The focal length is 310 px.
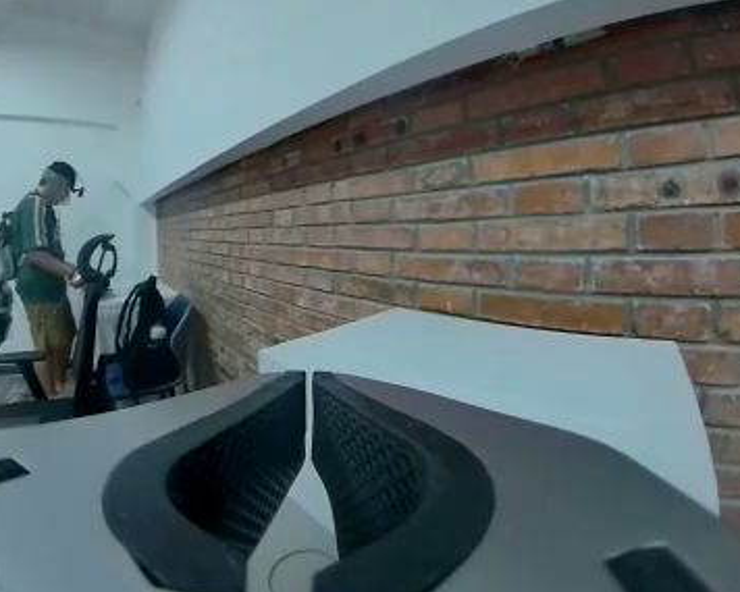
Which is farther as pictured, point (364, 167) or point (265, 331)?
point (265, 331)

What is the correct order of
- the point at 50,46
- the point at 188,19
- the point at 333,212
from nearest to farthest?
the point at 333,212
the point at 188,19
the point at 50,46

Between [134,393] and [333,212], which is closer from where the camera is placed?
[333,212]

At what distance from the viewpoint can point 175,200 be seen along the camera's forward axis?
1792 mm

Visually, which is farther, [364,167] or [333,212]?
[333,212]

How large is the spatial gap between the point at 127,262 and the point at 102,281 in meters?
1.81

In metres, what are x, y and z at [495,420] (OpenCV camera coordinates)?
(0.035, 0.036, 0.090)

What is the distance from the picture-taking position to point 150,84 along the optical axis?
1.68 metres

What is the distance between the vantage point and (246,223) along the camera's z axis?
44.24 inches

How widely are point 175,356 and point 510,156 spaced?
5.235 ft

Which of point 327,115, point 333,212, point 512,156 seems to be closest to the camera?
point 512,156

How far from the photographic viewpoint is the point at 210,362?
1.61m

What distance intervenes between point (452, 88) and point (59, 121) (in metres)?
3.03

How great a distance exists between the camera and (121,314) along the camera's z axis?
1.43 meters

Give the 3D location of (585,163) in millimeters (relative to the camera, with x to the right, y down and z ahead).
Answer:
(332, -179, 414)

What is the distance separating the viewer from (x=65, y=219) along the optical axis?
5.942ft

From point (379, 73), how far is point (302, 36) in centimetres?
28.7

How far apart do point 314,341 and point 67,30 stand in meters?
3.46

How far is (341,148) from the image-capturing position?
730 mm

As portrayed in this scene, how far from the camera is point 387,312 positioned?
2.194 ft

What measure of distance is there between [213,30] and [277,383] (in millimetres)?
1434

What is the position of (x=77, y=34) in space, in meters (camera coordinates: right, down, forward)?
(-2.510, -2.144, 1.390)

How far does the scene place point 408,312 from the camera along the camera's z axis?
0.66 metres
